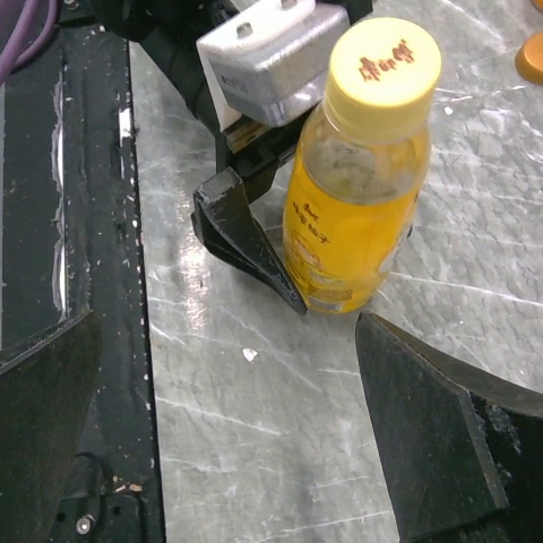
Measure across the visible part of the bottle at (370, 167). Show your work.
Physical size ≈ 4.8 cm
Edge pixels: (298, 147), (422, 182)
Size in the image = √((422 − 298)² + (182 − 147)²) = 129 px
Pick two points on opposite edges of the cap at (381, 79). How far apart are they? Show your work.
Physical size ≈ 2.8 cm
Edge pixels: (330, 64), (431, 95)
Size in the image = √((431 − 330)² + (95 − 64)²) = 106 px
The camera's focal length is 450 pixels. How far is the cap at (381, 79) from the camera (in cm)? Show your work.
Distance = focal length × physical size / size in the image = 450 × 2.8 / 106 = 11.9 cm
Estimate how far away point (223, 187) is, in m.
0.203
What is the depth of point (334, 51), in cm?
12.3
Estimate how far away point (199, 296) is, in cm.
33.5
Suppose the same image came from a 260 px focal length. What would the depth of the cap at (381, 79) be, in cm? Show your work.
Distance = focal length × physical size / size in the image = 260 × 2.8 / 106 = 6.9 cm
